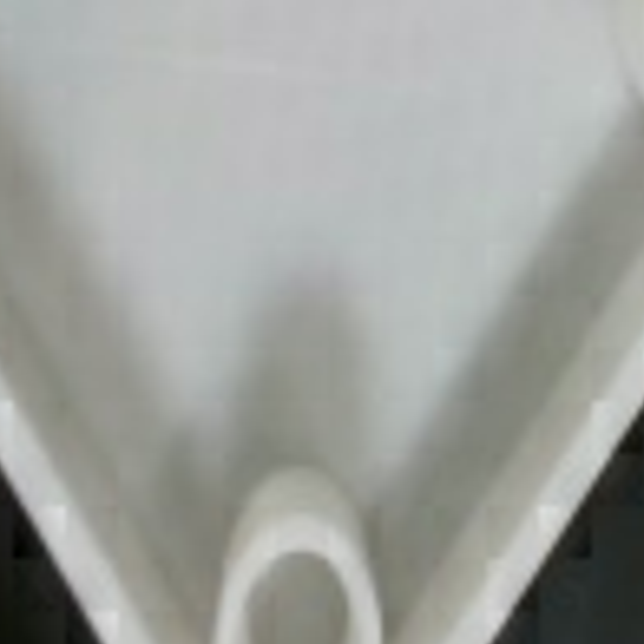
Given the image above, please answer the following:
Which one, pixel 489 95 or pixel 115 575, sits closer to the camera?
pixel 115 575

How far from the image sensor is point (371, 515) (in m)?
0.228

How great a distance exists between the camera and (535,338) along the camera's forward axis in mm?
227

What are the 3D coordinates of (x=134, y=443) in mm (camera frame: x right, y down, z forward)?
(-39, 15, 224)

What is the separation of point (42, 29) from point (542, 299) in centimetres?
10.9

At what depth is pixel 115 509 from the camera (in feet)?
0.713

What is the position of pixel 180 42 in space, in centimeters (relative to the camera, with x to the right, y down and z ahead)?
(-2.9, -3.2, 21.9)

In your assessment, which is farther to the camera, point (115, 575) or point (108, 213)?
point (108, 213)

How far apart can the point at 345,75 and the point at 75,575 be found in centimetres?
7.8

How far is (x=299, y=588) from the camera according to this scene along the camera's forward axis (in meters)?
0.229

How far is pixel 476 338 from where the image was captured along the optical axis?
227 millimetres

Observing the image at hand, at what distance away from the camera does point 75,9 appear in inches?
8.59

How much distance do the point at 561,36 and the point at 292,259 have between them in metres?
0.064

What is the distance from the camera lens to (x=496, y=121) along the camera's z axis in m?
0.224

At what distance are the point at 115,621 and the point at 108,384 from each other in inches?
1.31

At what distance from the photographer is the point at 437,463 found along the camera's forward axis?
22.8 cm

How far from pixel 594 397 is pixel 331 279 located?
5.8cm

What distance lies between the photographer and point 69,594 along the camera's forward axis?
8.98 inches

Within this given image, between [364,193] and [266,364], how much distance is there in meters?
0.029

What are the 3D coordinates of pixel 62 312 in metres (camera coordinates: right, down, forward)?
(-0.053, -0.001, 0.222)
